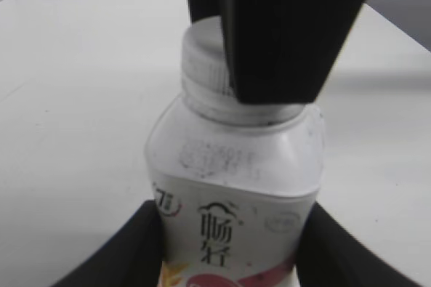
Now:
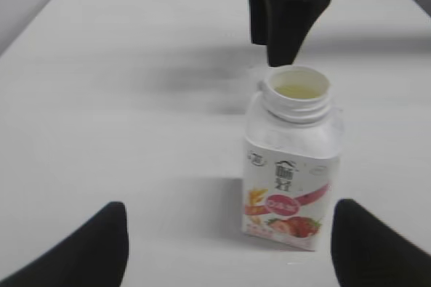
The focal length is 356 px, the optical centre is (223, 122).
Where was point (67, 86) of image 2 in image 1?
out of view
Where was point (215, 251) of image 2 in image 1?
out of view
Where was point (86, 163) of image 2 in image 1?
out of view
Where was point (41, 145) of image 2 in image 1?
out of view
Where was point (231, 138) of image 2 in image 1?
hidden
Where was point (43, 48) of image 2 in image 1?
out of view
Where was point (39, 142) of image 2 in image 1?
out of view
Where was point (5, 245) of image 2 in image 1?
out of view
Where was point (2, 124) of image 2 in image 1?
out of view
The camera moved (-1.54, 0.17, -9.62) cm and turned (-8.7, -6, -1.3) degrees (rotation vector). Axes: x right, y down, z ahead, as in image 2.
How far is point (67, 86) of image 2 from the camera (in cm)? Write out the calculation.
Same point in image 1: out of view, so can't triangulate
Depth by eye ≈ 38.7 cm
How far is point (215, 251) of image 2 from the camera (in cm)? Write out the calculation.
Same point in image 1: out of view, so can't triangulate
Depth by eye ≈ 25.8 cm
